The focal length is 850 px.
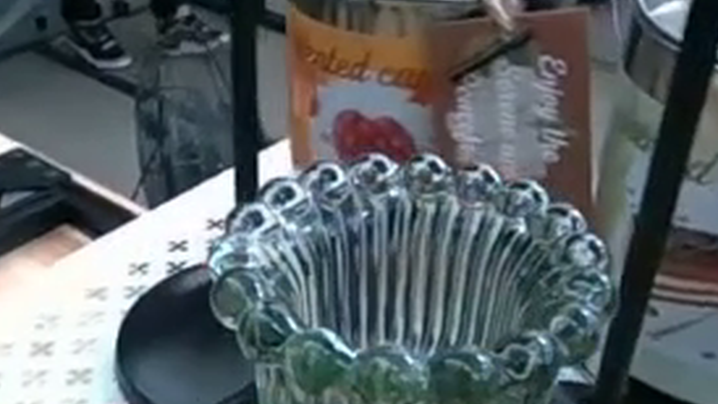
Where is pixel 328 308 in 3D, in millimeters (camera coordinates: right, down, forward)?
(-4, 13, 99)

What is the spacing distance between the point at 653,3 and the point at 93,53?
2.97 meters

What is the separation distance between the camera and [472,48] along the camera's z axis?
0.642ft

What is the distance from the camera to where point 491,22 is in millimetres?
193

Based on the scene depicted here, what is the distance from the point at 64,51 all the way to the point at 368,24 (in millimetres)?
3007

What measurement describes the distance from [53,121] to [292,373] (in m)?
2.69

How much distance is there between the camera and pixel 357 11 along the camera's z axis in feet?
0.67

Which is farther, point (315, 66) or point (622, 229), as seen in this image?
point (315, 66)

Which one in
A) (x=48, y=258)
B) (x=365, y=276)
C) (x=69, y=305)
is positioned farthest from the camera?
(x=48, y=258)

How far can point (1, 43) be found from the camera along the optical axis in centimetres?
304.6

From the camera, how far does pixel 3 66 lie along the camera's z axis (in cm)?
295.4

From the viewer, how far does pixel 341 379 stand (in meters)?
0.08

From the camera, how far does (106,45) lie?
9.688ft

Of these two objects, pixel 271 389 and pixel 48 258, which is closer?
pixel 271 389

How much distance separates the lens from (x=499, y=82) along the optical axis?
0.648ft

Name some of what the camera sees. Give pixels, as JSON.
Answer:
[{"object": "clear ribbed glass holder", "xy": [412, 355]}]

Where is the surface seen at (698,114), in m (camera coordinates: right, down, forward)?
(0.051, -0.013, 0.131)

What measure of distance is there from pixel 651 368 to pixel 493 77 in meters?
0.07
